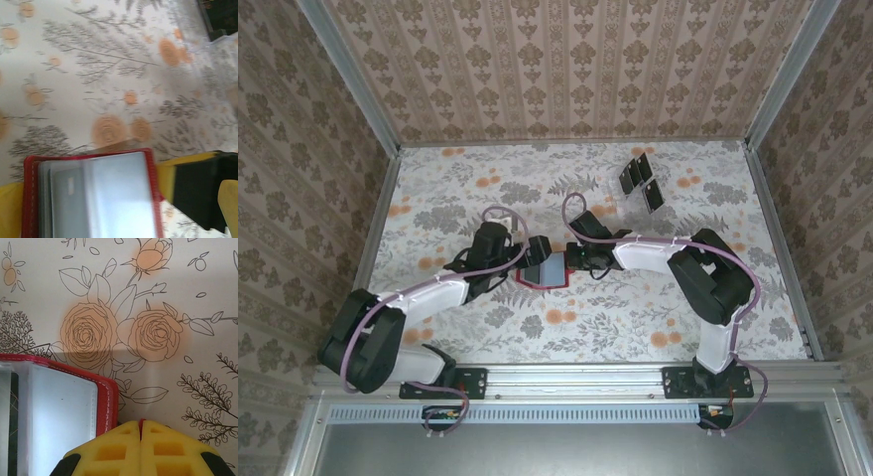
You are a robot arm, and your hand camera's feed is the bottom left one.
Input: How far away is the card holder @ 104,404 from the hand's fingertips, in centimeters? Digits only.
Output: 2.1
